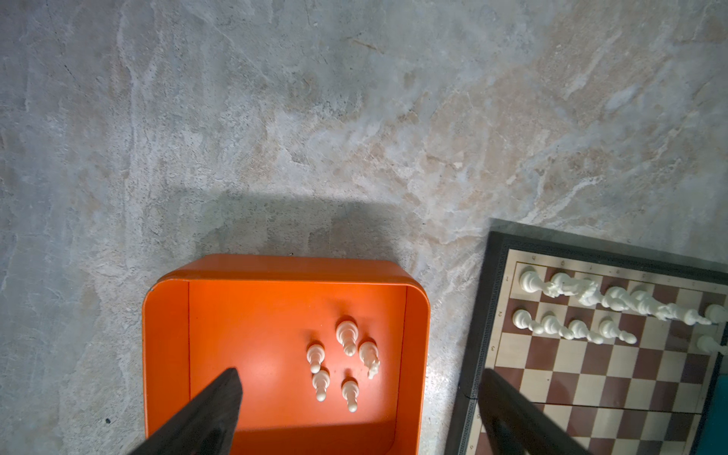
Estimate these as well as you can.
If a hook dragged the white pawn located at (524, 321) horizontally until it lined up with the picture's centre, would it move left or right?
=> left
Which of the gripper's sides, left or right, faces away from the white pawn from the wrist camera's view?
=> left
